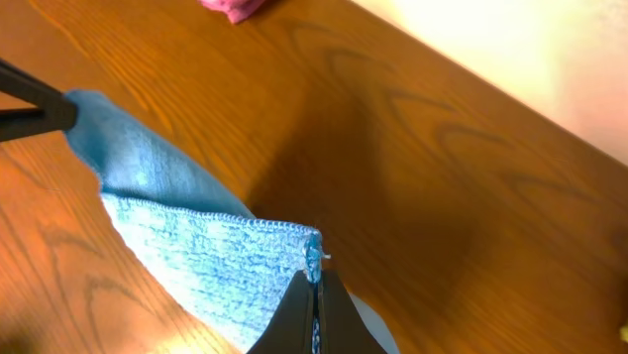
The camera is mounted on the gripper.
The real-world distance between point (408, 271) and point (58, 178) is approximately 50.8 cm.
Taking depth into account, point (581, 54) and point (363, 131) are 25.6 cm apart.
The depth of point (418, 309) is 37.6 cm.
